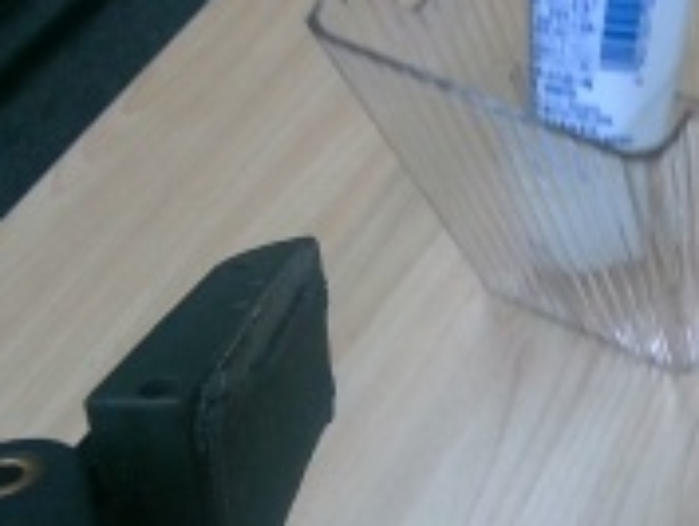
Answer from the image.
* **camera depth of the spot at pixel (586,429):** 24.2 centimetres
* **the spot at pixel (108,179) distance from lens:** 39.6 centimetres
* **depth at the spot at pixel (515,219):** 21.8 centimetres
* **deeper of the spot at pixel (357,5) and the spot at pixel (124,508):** the spot at pixel (357,5)
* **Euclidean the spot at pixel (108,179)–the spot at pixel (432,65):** 20.0 centimetres
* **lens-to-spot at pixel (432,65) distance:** 23.9 centimetres
